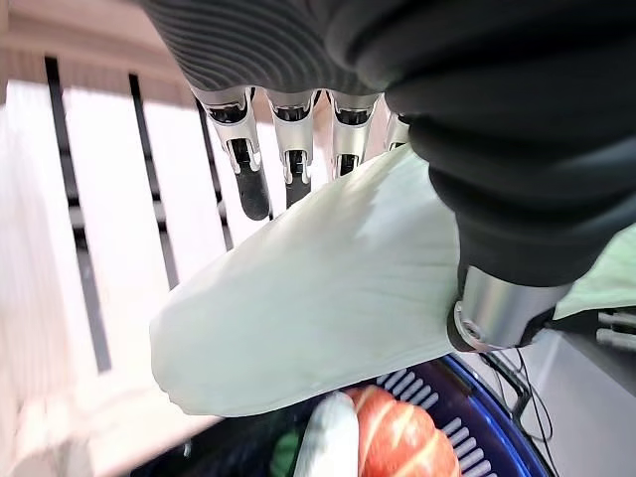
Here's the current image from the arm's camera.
Give me the direct distance from the spot at pixel [157, 85] to the spot at pixel [293, 79]. Use centimeters. 41.6 cm.
Order the spot at pixel [121, 166] and the spot at pixel [384, 86] by distance to the camera: which is closest? The spot at pixel [384, 86].
Is the spot at pixel [293, 79] farther from the camera than the spot at pixel [429, 305]? Answer yes or no. No.
Quick one: depth of the spot at pixel [157, 85], in centimeters? 39.8 cm.
depth from camera for the spot at pixel [59, 83]
Use centimeters. 33.1 cm.
What is the distance between the camera and the spot at pixel [478, 275], in centimeters? 7.8 cm.
